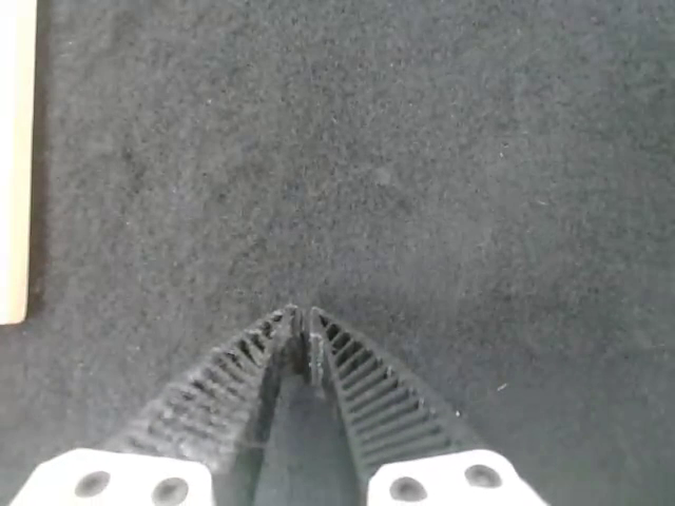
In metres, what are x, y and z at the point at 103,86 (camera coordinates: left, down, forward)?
(0.068, -0.048, 0.144)

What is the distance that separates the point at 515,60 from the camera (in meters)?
0.141

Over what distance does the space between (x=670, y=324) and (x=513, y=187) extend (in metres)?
0.061

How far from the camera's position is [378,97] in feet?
0.466

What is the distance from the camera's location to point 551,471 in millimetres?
138

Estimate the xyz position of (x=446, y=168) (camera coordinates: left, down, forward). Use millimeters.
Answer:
(-34, -23, 141)

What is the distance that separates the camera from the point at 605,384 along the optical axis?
0.467 feet

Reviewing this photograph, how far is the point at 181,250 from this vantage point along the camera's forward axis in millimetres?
142

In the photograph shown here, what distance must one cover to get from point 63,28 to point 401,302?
0.130 meters

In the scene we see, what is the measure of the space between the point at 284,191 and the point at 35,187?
0.074 metres

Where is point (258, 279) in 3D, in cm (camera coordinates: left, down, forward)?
(2.2, 1.0, 14.2)

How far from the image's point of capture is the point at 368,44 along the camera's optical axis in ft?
0.468

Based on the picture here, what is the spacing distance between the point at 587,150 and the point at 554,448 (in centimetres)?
8.7

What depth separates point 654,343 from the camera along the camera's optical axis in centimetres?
14.1

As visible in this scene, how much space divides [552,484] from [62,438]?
144mm

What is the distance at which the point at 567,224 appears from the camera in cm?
14.1

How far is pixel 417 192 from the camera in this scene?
0.465 ft

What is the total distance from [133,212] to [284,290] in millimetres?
50
